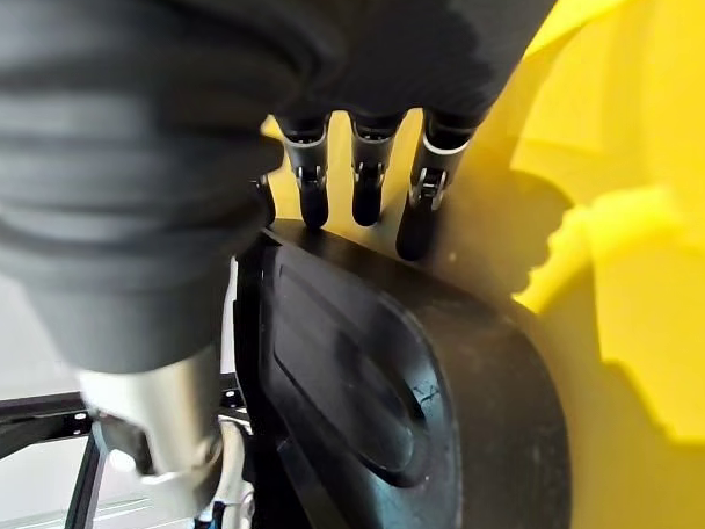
Report the depth value at the spot at (674, 457). -> 82 millimetres.
What distance separates the spot at (457, 123) from the camera? -> 99 millimetres.
Based on this photo, what's the distance between the spot at (595, 226) and the spot at (413, 103)? -> 56 millimetres.
Depth reading at the spot at (667, 527)? -> 83 millimetres.
I want to know how far the spot at (444, 342) is from the camera. -> 90 millimetres.
Tell me the distance from the camera to the spot at (595, 226). -> 96 millimetres.
